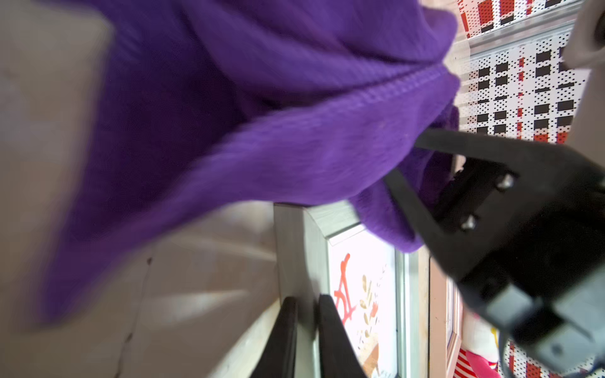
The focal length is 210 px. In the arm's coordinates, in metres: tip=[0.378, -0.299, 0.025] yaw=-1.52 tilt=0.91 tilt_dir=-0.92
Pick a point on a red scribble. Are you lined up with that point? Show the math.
Red scribble: at (345, 302)
Where the gripper would land if lowered straight down: (284, 295)
Offset right in the picture ≈ 0.048 m
Offset up in the picture ≈ -0.020 m
Picture right, in the arm's axes = (cos(yaw), sin(yaw)) = (cos(-1.52), sin(-1.52)) = (0.051, -0.999)
Picture up, in the arm's axes = (-sin(yaw), cos(yaw)) = (0.999, 0.051)
Move = offset right · picture right + offset up · picture up = 0.048 · (0.051, -0.999) + (-0.020) · (0.999, 0.051) = (-0.018, -0.049) m
Goal = tip + move = (0.378, -0.299) + (-0.018, -0.049) = (0.360, -0.348) m
Distance to move = √((-0.018)² + (-0.049)²) = 0.052 m
Lined up (within 0.02 m)? 0.052 ≥ 0.02, so no
